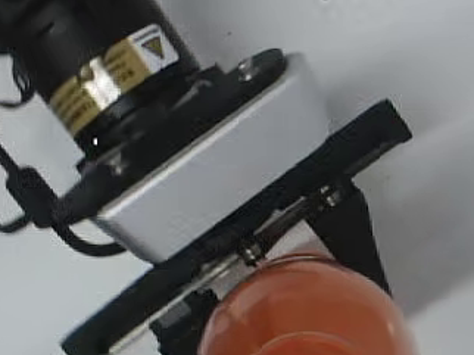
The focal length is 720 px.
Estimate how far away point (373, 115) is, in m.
0.293
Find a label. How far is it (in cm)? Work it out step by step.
Location: (137, 58)
Edge pixels: (58, 115), (167, 37)
Size in pixels = √((167 − 58)² + (115 − 37)²) = 134 px
True size ≈ 5.0 cm
Distance = focal length × true size / size in pixels = 720 × 5.0 / 134 = 26.9 cm
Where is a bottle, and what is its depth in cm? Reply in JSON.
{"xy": [306, 352], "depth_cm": 14.1}
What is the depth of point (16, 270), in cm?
37.5
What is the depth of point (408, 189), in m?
0.375
